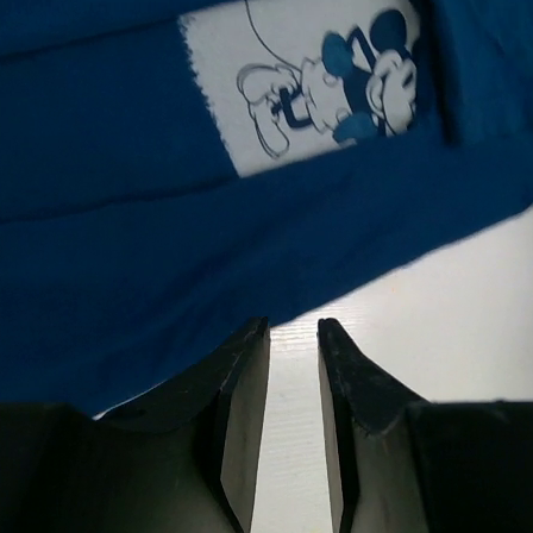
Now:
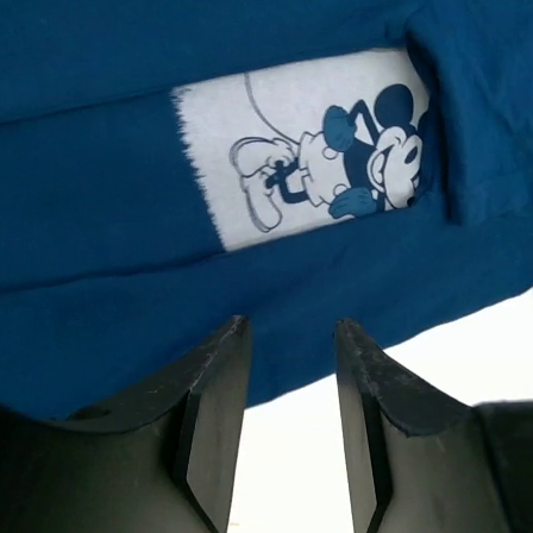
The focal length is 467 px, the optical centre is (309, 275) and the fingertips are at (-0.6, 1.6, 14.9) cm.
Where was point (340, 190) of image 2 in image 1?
[343, 116]
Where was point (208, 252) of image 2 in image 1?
[223, 177]
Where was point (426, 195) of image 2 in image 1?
[424, 119]
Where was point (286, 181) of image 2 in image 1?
[291, 107]
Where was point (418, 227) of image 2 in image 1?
[419, 150]
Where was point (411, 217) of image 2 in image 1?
[411, 140]
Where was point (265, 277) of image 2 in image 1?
[275, 202]
